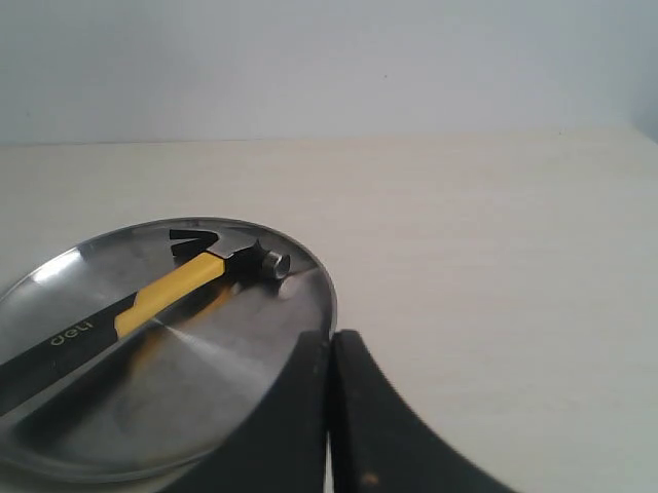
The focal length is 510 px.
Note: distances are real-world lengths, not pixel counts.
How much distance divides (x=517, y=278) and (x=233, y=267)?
243mm

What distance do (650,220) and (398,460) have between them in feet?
1.77

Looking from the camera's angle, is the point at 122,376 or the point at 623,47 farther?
the point at 623,47

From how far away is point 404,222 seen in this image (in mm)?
515

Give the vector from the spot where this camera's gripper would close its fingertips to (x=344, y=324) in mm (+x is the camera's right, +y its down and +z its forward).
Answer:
(12, 42, 271)

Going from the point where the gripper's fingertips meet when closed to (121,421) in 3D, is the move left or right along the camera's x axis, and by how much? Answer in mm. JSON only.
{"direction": "left", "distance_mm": 131}

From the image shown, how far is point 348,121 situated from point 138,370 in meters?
0.45

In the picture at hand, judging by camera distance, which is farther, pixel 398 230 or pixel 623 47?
pixel 623 47

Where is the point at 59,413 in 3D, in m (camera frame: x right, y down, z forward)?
(-0.171, 0.120, 0.326)

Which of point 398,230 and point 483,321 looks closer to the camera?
point 483,321

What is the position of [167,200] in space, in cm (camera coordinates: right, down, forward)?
(-17.8, -2.8, 56.5)

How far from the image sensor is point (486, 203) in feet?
1.77

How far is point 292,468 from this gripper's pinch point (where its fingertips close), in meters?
0.06

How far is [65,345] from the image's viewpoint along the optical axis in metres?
0.33

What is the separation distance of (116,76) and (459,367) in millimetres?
554

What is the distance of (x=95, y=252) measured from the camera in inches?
18.25

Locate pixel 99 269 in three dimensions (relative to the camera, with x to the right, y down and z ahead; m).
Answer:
(-0.201, 0.039, 0.450)

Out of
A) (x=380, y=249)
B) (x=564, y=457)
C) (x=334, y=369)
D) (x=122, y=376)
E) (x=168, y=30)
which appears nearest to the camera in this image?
(x=334, y=369)

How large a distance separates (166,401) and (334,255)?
195mm

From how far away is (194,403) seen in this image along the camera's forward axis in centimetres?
33.2

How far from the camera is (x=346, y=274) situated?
44.2 cm

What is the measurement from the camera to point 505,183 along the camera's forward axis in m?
0.58

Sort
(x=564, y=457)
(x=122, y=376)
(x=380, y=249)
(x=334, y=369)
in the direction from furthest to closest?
(x=380, y=249) → (x=122, y=376) → (x=564, y=457) → (x=334, y=369)

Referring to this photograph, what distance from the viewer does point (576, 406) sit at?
326 mm

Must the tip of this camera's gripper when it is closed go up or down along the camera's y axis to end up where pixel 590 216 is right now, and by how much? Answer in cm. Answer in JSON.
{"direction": "up", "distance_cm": 4.4}

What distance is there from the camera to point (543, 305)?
1.333ft

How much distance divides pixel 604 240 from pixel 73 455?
0.46 metres
